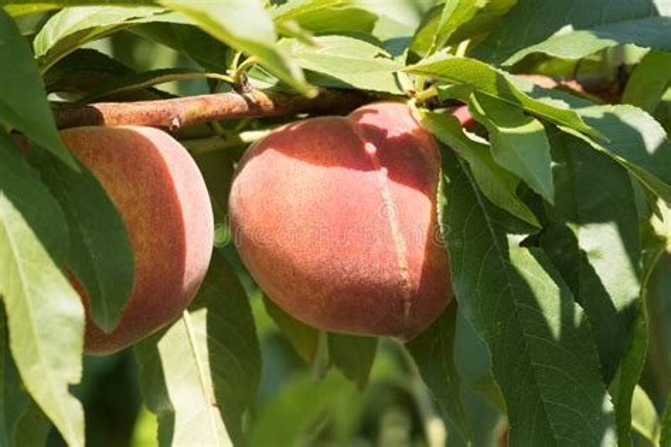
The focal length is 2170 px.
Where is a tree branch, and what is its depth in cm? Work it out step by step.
Location: (207, 109)
Opposite edges: (54, 115), (371, 98)
Span in the image = √((371 − 54)² + (115 − 98)²) = 317 px
Real span ≈ 9.6 cm
Depth = focal length × real span ÷ span in the image = 2170 × 9.6 ÷ 317 = 65.7 cm
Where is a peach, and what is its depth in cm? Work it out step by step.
Location: (346, 221)
Opposite edges: (297, 122), (405, 337)
Span in the image = √((405 − 297)² + (337 − 122)²) = 241 px
Real span ≈ 7.3 cm
Depth = focal length × real span ÷ span in the image = 2170 × 7.3 ÷ 241 = 65.7 cm
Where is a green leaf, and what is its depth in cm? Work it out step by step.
Location: (595, 244)
Opposite edges: (575, 139), (612, 376)
Span in the image = √((612 − 575)² + (376 − 139)²) = 240 px
Real span ≈ 7.5 cm
Depth = focal length × real span ÷ span in the image = 2170 × 7.5 ÷ 240 = 67.8 cm
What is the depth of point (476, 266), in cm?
64.7
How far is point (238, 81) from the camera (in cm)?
67.2
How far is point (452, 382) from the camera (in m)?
0.700
